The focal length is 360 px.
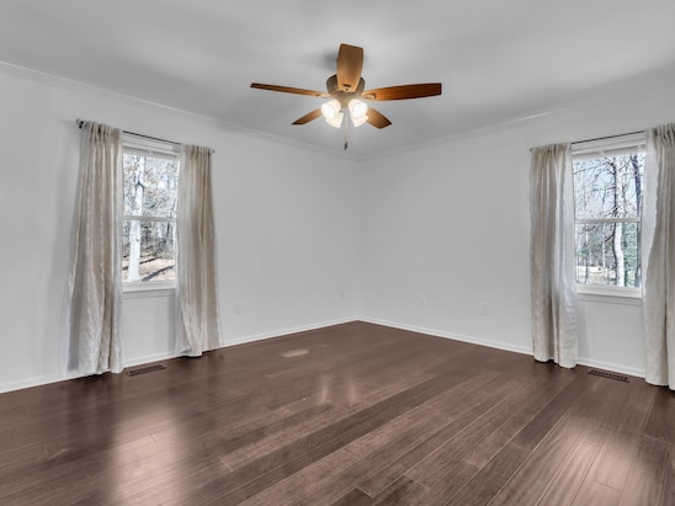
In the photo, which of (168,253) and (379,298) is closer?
(168,253)

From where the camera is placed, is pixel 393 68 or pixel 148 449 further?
pixel 393 68

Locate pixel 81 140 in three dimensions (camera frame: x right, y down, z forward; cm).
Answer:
(-230, -101, 326)

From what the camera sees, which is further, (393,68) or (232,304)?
(232,304)

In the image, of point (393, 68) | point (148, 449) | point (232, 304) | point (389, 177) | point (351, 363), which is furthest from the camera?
point (389, 177)

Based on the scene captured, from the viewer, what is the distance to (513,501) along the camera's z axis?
5.39ft

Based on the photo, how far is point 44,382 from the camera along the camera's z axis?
3088mm

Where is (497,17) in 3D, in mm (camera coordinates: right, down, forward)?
(1010, -1488, 2250)

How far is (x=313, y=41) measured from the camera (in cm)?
250

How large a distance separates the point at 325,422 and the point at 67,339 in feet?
7.91

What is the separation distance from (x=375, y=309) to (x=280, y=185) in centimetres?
238

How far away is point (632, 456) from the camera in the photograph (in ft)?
6.56

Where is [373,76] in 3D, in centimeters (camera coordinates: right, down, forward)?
(30, -147, 297)

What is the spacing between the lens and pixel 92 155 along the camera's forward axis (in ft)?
10.6

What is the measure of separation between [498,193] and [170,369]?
399cm

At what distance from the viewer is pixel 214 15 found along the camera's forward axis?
226 cm

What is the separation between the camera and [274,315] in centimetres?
470

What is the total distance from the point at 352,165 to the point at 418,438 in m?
4.35

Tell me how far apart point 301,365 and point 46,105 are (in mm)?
3233

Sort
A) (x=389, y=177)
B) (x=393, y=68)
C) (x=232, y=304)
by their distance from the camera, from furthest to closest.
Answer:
(x=389, y=177) → (x=232, y=304) → (x=393, y=68)

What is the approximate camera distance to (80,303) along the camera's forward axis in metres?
3.19

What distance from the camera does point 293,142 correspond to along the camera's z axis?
192 inches

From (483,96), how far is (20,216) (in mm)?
4208
